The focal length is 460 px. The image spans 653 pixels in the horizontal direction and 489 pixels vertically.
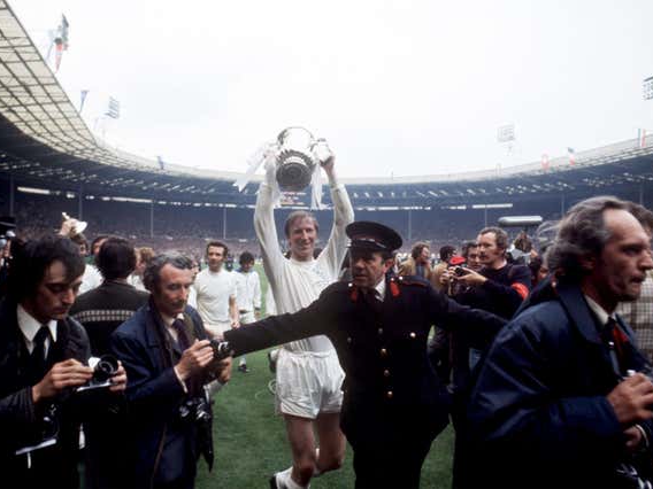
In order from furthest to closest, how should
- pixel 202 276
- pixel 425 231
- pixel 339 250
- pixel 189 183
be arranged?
pixel 425 231 > pixel 189 183 > pixel 202 276 > pixel 339 250

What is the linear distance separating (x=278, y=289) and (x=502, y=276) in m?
2.62

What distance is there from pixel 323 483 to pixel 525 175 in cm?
4149

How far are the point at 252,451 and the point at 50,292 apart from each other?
10.8ft

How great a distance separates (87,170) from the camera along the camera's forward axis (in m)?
36.4

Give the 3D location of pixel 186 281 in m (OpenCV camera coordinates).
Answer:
(-0.80, 0.21, 2.63)

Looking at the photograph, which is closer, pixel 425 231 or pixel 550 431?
pixel 550 431

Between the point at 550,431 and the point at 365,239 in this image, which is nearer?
the point at 550,431

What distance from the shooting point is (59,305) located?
203 cm

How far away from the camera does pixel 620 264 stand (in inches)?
69.2

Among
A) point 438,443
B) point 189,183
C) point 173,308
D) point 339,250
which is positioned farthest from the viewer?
point 189,183

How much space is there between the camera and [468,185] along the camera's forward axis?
4785 cm

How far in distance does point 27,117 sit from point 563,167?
1388 inches

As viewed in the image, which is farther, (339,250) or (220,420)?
(220,420)

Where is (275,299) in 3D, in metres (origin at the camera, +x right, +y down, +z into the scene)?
(-0.41, 0.43, 3.66)

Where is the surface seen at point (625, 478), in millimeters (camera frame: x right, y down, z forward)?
(1088, 850, 1699)

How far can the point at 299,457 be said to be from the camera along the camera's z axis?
3255 mm

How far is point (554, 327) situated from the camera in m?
1.64

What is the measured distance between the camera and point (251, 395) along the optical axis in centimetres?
676

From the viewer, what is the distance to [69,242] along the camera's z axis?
216 cm

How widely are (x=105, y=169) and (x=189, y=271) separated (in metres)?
38.5

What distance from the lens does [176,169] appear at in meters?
46.1

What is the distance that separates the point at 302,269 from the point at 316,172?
892mm
